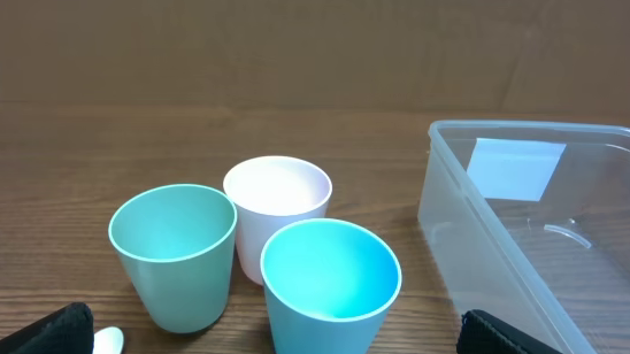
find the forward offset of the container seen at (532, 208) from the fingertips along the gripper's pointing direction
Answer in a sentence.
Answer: I'd say 25.2 centimeters.
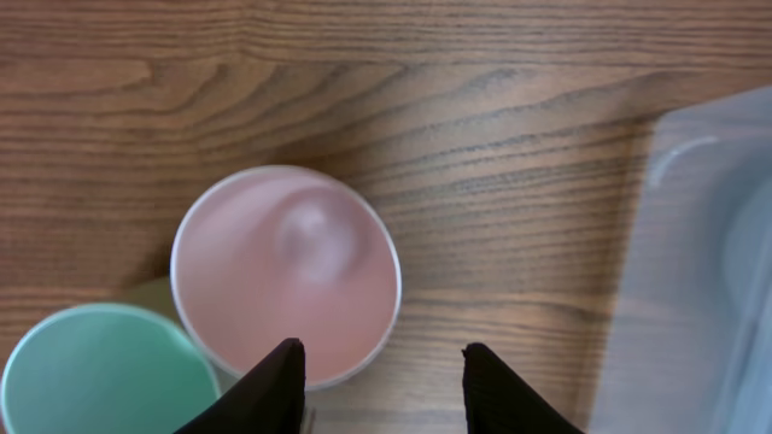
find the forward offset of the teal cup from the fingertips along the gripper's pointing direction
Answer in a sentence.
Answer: I'd say 4.8 centimeters.
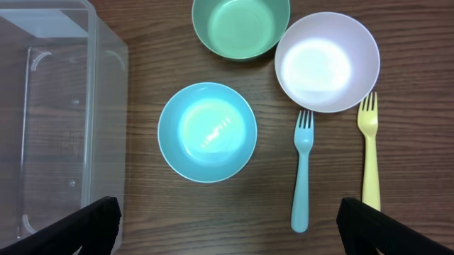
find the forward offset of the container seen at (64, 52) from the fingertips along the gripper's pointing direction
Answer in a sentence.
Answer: I'd say 28.7 centimeters.
